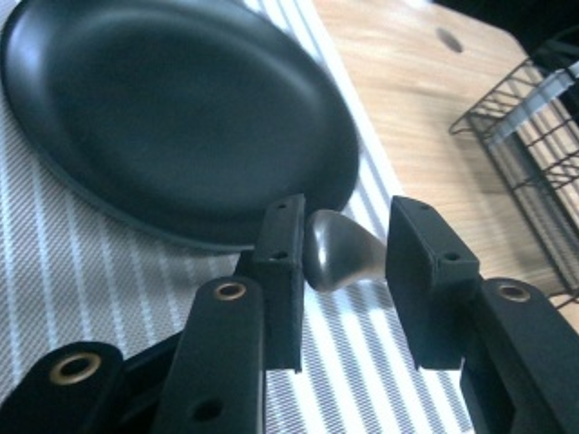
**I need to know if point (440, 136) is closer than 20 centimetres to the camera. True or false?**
false

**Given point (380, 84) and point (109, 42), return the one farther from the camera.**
point (380, 84)

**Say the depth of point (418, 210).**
about 9.5 centimetres

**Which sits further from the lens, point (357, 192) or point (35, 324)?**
point (357, 192)

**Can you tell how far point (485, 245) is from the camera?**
about 34.6 centimetres

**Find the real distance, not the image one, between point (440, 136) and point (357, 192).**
about 15.8 centimetres

